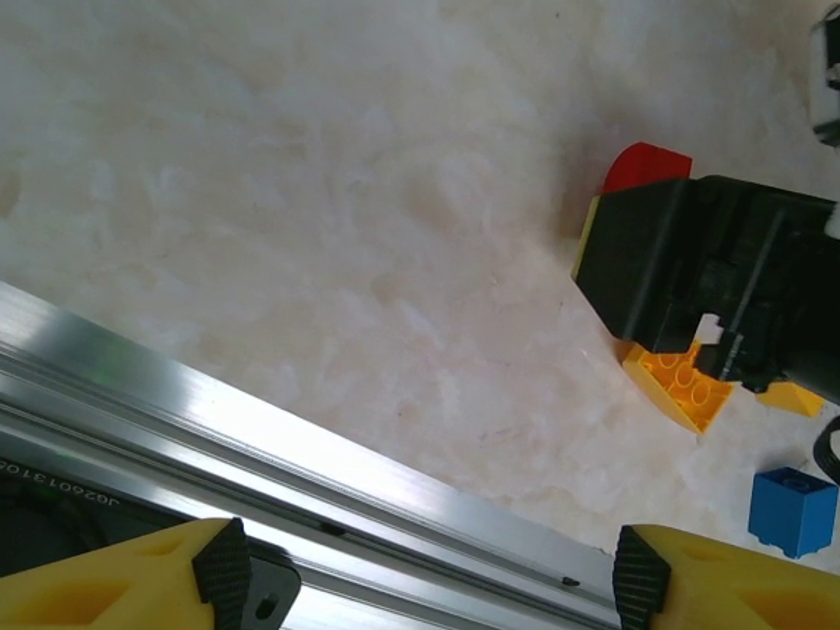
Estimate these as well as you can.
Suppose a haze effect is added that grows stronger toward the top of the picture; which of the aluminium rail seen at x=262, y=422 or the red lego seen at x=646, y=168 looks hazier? the red lego
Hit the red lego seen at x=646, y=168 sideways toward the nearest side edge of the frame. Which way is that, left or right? right
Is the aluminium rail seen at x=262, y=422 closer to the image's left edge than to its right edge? yes
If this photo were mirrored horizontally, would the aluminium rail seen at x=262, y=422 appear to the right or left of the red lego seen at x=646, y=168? right
